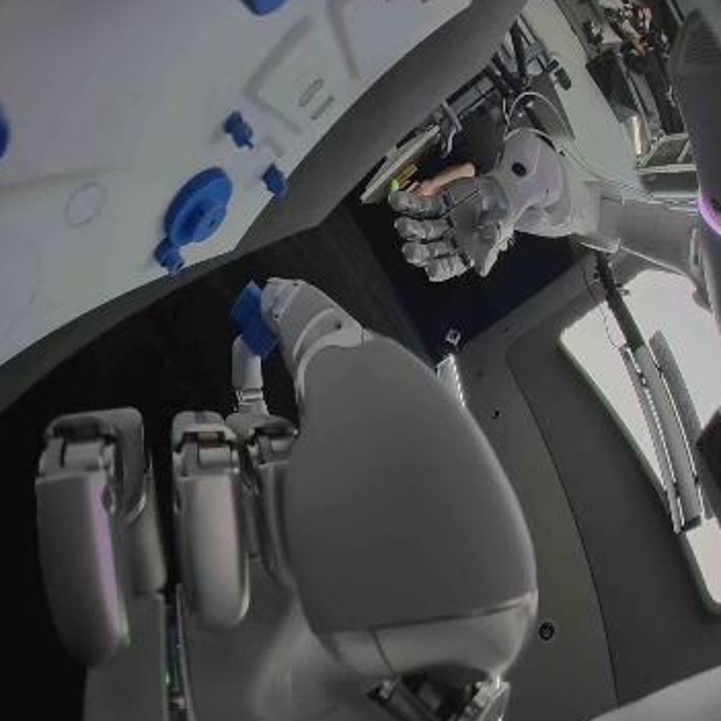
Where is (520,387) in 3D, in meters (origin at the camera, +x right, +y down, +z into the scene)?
(1.434, 0.168, 2.271)

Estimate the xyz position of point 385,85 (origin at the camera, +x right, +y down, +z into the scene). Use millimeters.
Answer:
(41, -278, 290)

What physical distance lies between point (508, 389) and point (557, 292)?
1103 mm

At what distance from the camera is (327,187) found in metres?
0.523

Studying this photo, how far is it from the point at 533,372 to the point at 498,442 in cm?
63.0

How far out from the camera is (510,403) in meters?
2.249

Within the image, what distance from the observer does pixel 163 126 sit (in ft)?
0.326

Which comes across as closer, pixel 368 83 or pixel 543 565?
pixel 368 83

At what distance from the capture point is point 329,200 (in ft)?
2.093

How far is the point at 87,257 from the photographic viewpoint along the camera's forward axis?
10.8 centimetres

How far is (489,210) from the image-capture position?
0.318 m

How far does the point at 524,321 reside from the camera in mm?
2725

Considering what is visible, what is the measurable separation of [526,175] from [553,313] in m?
2.802

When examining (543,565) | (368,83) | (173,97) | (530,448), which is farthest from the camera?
(530,448)

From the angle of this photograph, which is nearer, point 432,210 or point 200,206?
point 200,206

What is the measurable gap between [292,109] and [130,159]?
126 mm

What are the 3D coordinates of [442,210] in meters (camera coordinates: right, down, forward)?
(0.105, -0.149, 0.323)

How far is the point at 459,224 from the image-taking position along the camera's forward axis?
0.327m

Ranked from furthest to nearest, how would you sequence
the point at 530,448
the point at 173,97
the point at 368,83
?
the point at 530,448 > the point at 368,83 > the point at 173,97

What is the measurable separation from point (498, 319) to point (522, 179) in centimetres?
302.2

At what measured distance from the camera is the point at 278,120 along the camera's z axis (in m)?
0.187

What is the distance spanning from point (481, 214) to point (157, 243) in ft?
1.140

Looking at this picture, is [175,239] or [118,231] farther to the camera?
[175,239]
